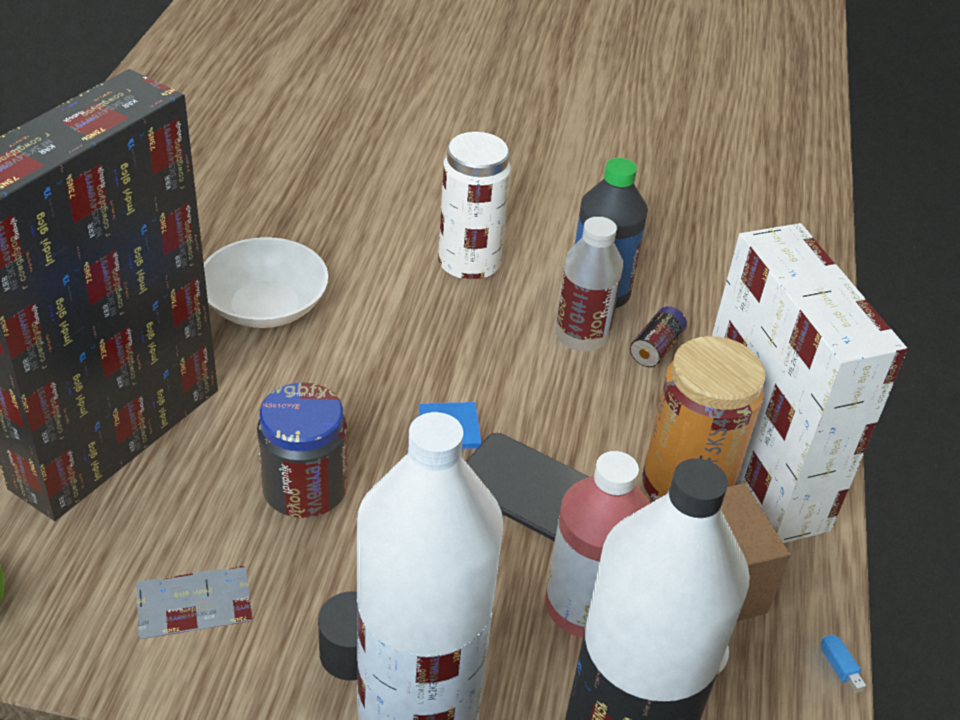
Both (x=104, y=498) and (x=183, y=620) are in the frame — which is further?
(x=104, y=498)

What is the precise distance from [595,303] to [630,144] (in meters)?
0.386

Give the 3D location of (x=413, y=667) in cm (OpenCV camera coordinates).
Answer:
(-4.2, 19.4, 76.6)

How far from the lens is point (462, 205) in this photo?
1.197 meters

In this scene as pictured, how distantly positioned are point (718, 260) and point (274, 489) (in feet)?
1.884

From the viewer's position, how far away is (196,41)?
158.1cm

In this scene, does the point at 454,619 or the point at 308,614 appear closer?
the point at 454,619

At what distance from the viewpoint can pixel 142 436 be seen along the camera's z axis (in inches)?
41.52

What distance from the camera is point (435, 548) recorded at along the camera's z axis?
2.290 feet

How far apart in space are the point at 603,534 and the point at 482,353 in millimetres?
348

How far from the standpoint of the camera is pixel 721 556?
68.7 centimetres

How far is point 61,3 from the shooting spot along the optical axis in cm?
305.8

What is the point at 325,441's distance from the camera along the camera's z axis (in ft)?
3.177

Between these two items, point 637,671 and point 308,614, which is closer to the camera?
point 637,671

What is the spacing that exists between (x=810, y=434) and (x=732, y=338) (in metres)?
0.126

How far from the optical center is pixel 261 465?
100.3 centimetres

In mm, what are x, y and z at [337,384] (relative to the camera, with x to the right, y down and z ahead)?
(-134, 23, 1142)
